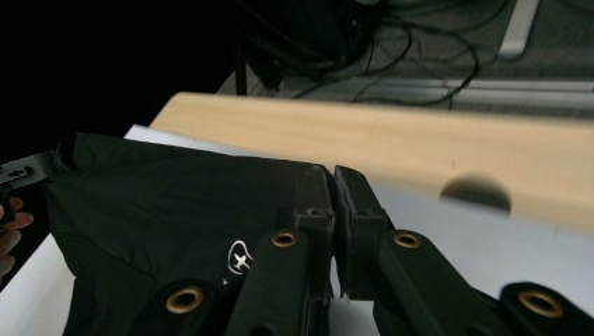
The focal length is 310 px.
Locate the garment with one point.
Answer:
[161,203]

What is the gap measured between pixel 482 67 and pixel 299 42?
26.88 inches

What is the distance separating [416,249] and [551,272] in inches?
6.48

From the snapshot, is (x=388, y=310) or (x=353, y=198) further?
(x=353, y=198)

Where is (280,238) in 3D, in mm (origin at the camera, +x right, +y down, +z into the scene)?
(-3, 16, 71)

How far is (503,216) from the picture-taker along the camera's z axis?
19.6 centimetres

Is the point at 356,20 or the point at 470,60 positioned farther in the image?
the point at 356,20

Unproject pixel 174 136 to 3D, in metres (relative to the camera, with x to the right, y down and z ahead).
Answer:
(-0.182, -0.049, 0.457)

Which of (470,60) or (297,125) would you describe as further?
(470,60)

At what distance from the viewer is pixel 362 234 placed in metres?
0.076

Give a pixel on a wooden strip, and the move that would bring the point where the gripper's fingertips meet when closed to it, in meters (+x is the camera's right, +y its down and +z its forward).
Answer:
(420,150), offset (0.100, -0.024, 0.151)

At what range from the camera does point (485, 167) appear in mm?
230

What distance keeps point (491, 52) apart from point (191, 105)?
0.979 meters

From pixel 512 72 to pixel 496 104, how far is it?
0.429ft

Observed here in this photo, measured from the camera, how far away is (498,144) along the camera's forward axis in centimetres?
23.3

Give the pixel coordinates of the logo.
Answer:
(240, 256)

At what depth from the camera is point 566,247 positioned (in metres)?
0.173

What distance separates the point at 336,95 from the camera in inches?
48.02

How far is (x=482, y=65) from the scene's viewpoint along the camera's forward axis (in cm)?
97.6

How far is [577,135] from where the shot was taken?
0.209 metres
